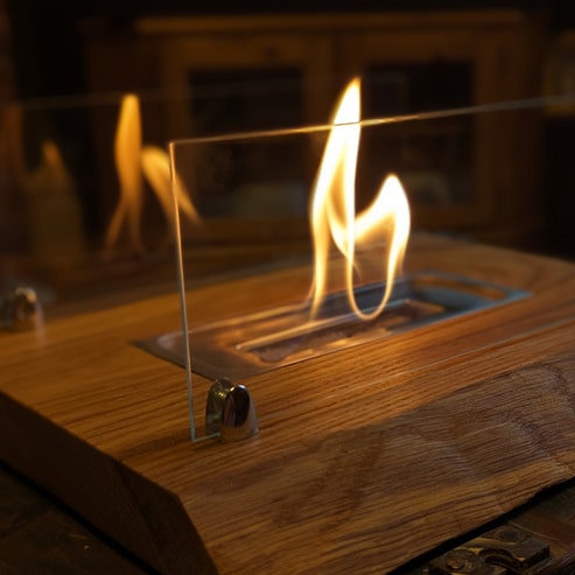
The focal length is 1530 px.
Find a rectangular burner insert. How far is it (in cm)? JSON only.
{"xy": [329, 324], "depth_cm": 78.3}
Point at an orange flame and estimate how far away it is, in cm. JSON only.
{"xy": [343, 209], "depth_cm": 75.4}
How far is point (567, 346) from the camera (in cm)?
76.9
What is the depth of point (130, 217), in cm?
106.8
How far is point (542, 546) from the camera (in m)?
0.66
